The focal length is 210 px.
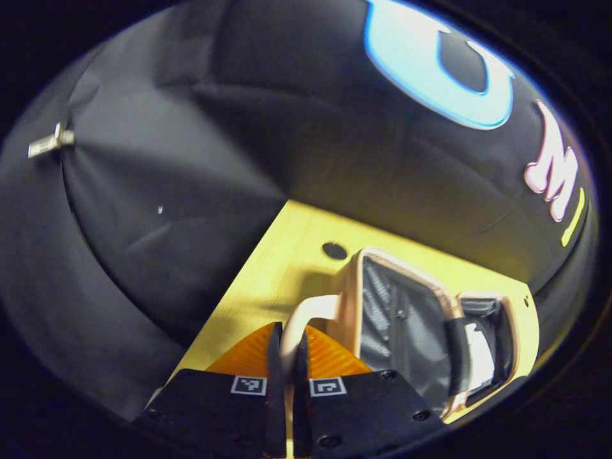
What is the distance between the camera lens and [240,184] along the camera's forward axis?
40.0 cm

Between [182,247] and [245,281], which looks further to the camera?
[182,247]

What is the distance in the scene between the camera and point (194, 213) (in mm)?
389

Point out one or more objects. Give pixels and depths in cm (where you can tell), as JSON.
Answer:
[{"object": "suitcase", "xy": [349, 299], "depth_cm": 18.2}, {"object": "white products", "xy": [479, 357]}]

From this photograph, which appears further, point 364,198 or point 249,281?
point 364,198

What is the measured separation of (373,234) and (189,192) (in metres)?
0.419

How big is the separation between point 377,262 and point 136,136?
1.483 feet

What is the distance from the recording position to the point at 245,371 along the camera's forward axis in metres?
0.069

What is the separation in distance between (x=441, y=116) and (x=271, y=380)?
0.375 m

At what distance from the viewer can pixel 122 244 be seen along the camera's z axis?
0.280m

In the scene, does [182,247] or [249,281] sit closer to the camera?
[249,281]

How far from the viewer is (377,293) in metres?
0.232

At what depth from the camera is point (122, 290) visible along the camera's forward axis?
0.252 m

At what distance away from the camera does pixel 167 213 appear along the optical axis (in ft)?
1.146

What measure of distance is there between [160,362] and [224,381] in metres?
0.312

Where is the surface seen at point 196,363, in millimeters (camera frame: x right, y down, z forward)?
(-126, 180, 165)

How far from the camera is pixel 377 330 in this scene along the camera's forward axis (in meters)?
0.200

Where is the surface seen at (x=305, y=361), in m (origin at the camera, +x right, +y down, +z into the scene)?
(0.001, 0.076, 0.083)
